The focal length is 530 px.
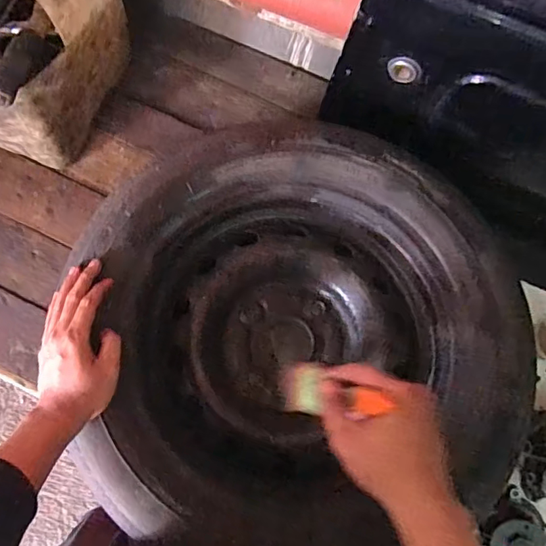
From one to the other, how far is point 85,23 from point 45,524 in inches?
44.10

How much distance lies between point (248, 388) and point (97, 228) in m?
0.257

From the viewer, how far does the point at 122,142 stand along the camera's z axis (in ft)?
2.623

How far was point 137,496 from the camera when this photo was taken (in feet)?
1.674

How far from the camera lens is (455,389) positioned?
0.600 metres

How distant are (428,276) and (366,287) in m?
0.070

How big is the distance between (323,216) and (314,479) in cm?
30.5

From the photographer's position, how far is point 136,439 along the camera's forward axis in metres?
0.539

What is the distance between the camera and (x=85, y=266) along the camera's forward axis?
559 mm

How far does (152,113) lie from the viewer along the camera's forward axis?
82.1 cm

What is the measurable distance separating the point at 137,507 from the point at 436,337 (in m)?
0.384

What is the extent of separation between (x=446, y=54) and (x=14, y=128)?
0.523m

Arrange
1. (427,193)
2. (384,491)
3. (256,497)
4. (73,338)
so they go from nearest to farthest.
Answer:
1. (384,491)
2. (73,338)
3. (256,497)
4. (427,193)

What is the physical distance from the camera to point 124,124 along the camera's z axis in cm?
80.8

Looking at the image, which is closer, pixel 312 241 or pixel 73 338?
pixel 73 338

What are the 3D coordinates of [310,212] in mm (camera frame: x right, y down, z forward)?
(40, -72, 658)

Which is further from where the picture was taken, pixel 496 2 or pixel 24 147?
pixel 24 147

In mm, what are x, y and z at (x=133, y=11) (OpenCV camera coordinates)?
(-223, -405, 815)

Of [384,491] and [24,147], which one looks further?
[24,147]

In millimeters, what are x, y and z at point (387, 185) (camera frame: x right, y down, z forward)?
(126, -99, 639)

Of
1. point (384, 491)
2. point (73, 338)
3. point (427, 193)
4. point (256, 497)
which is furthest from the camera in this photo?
point (427, 193)

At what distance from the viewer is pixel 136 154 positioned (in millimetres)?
801

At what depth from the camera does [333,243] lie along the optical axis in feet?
2.190
